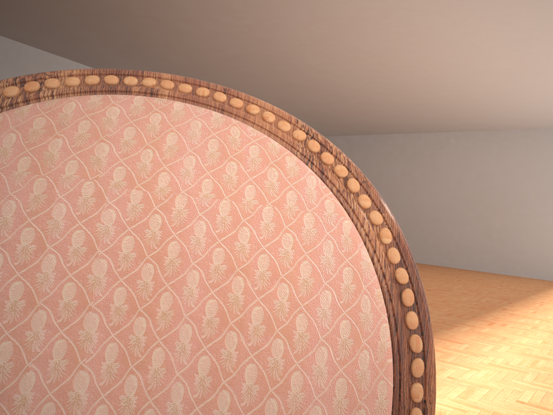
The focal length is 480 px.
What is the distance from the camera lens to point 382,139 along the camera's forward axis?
1558 centimetres

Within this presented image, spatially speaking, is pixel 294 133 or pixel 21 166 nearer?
pixel 21 166

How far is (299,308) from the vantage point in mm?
275

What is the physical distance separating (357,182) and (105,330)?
0.59ft

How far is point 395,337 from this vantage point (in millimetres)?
292

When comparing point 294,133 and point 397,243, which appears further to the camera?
point 294,133

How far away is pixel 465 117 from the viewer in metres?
12.4

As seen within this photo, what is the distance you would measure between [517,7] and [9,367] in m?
7.56

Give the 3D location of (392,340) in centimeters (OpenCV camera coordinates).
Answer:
(7, 8, 29)

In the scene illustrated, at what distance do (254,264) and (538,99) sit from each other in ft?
38.7

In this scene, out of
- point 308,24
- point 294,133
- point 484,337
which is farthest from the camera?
point 308,24

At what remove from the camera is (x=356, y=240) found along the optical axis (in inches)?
11.6

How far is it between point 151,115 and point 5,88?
0.31 ft

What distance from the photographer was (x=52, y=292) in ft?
0.86

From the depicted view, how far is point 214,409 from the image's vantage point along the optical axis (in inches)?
10.4

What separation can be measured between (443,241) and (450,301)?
325 inches

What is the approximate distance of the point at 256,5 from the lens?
23.3ft

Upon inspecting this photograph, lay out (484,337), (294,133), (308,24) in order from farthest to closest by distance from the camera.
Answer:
1. (308,24)
2. (484,337)
3. (294,133)

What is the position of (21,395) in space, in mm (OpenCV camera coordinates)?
(-134, 96, 253)

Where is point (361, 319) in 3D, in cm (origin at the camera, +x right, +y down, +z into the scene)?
(5, 6, 28)

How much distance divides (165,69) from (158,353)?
11.3 meters

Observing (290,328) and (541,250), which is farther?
(541,250)

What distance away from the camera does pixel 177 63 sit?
1025 centimetres
